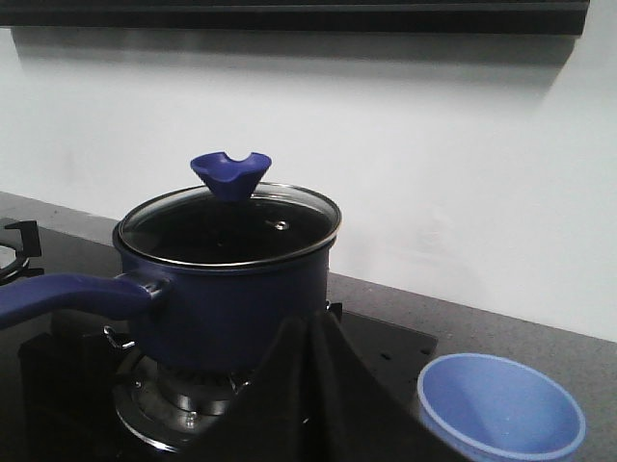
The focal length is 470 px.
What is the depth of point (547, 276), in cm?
53.3
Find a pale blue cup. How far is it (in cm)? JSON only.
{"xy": [501, 419], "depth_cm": 30.4}
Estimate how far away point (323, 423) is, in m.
0.075
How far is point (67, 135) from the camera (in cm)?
80.7
